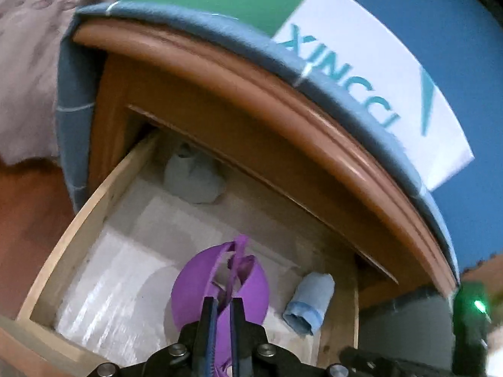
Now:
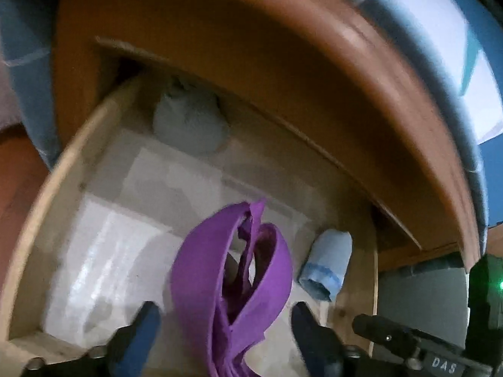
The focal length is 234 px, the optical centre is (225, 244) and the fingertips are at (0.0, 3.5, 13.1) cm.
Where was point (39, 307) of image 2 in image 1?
[55, 309]
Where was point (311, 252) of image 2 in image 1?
[295, 292]
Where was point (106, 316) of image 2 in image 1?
[112, 326]
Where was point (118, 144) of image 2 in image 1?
[135, 190]
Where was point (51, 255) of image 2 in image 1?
[72, 269]
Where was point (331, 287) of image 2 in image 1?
[313, 321]
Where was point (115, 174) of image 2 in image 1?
[131, 214]
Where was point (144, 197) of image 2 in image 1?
[153, 235]
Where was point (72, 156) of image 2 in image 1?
[101, 192]
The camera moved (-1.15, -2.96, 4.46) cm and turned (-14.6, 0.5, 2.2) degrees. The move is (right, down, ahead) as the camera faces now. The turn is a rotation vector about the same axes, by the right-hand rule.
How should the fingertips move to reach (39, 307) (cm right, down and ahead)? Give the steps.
Match in image 1: (55, 309)
Lens distortion: significant, but it mostly cancels in the depth
Without the rotation = (55, 309) rotated by (14.6, -0.5, -2.2) degrees = (60, 254)
Disparity in y = 254 − 307 = -53 px
Pixels from centre = 254 − 244 = 10 px
Depth = (focal length × move down − pixels from centre × move ahead) / disparity = (234 × (-2.96) − 10 × 4.46) / (-53) = (-692.64 − 44.6) / (-53) = -737.24 / (-53) = 13.9 cm
Right of the camera ≈ -15.1 cm
Down from the camera ≈ 5.1 cm
Offset = (right, down, depth) − fingertips = (-15.1, 5.1, 13.9) − (0.0, 3.5, 13.1) = (-15.1, 1.6, 0.8) cm
If I closed now, would that point be between the fingertips? no
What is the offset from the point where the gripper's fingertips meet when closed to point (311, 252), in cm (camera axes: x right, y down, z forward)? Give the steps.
Match in image 1: (295, 292)
Lens distortion: too large to triangulate
Estimated depth ≈ 28.4 cm
Right of the camera ≈ 11.0 cm
Down from the camera ≈ 1.0 cm
Offset = (right, down, depth) − fingertips = (11.0, 1.0, 28.4) − (0.0, 3.5, 13.1) = (11.0, -2.5, 15.3) cm
If I closed now, would that point be between the fingertips? no
